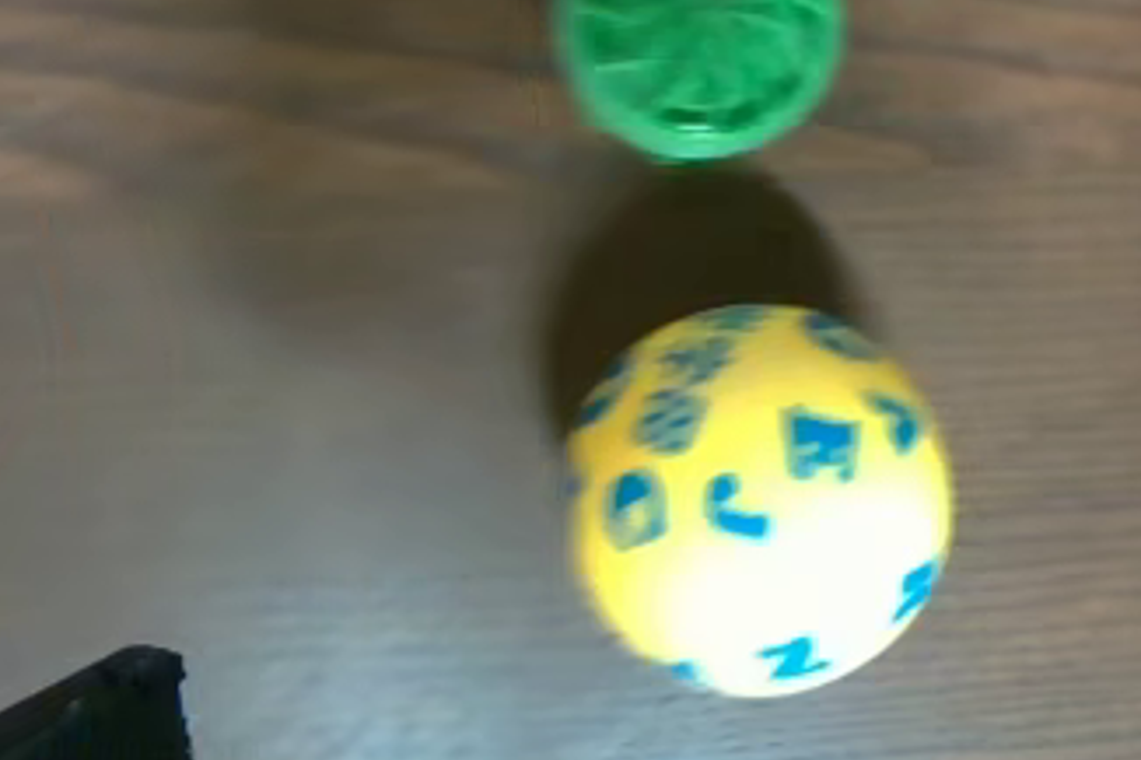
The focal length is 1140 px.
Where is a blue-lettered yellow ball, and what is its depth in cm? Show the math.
Position in the image: (757, 467)
Edges: (759, 306), (759, 695)
Apparent size = 695 - 306 = 389 px
Physical size ≈ 6.2 cm
Distance = focal length × physical size / apparent size = 1140 × 6.2 / 389 = 18.2 cm
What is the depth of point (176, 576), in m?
0.21
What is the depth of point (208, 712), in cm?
21.2
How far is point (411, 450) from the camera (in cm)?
22.0
